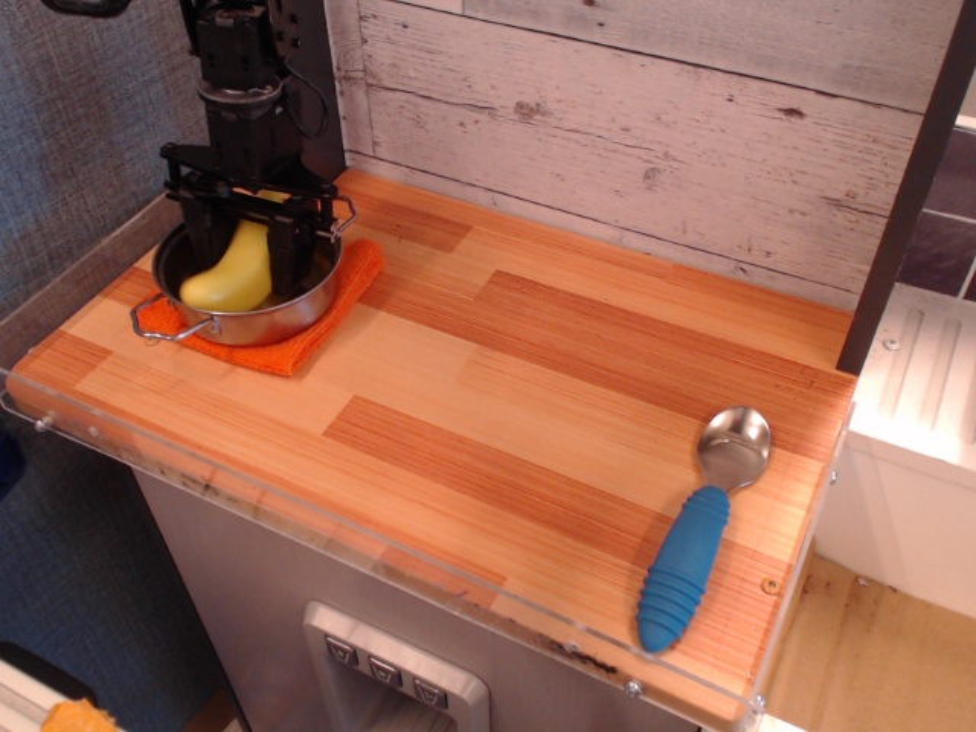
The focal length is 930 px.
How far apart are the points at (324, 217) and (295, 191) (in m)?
0.02
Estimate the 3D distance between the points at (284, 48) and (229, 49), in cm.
2.7
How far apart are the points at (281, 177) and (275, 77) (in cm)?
5.0
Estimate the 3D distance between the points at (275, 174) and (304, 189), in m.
0.02
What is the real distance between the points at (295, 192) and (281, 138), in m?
0.03
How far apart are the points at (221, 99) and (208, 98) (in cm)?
0.8
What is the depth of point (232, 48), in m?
0.43
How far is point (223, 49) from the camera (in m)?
0.43
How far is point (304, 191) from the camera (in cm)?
46.7
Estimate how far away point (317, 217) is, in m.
0.48
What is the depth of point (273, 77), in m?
0.46
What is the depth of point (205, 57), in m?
0.44
